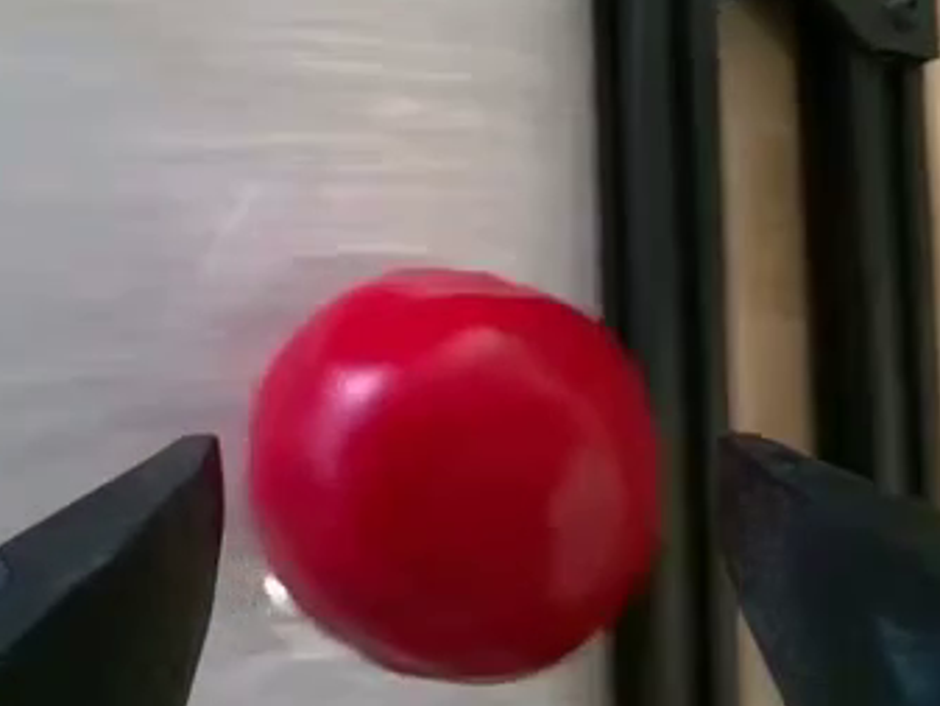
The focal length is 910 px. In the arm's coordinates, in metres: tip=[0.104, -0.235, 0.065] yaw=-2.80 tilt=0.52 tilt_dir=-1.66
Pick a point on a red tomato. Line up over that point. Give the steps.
Red tomato: pixel (456, 475)
Spot straight below the gripper: (435, 463)
Error right in the picture ≈ 0.003 m
Error up in the picture ≈ -0.002 m
Picture right, in the arm's axes = (cos(yaw), sin(yaw)) = (cos(-2.80), sin(-2.80)) = (-0.942, -0.335)
Picture up, in the arm's axes = (-sin(yaw), cos(yaw)) = (0.335, -0.942)
Move = error right * picture right + error up * picture up = 0.003 * (-0.942, -0.335) + (-0.002) * (0.335, -0.942) = (-0.003, 0.001) m
Goal = tip + move = (0.104, -0.235) + (-0.003, 0.001) = (0.101, -0.234) m
Length of the move = sqrt((-0.003)^2 + 0.001^2) = 0.003 m
Lined up before moving (within 0.02 m)? 0.003 < 0.02, so yes
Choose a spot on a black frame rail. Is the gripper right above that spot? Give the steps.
Black frame rail: pixel (654, 233)
Spot straight below the gripper: (435, 463)
Error right in the picture ≈ 0.061 m
Error up in the picture ≈ 0.045 m
Picture right, in the arm's axes = (cos(yaw), sin(yaw)) = (cos(-2.80), sin(-2.80)) = (-0.942, -0.335)
Picture up, in the arm's axes = (-sin(yaw), cos(yaw)) = (0.335, -0.942)
Move = error right * picture right + error up * picture up = 0.061 * (-0.942, -0.335) + 0.045 * (0.335, -0.942) = (-0.042, -0.063) m
Goal = tip + move = (0.104, -0.235) + (-0.042, -0.063) = (0.062, -0.298) m
Length of the move = sqrt((-0.042)^2 + (-0.063)^2) = 0.076 m
Lined up (within 0.02 m)? 0.076 >= 0.02, so no
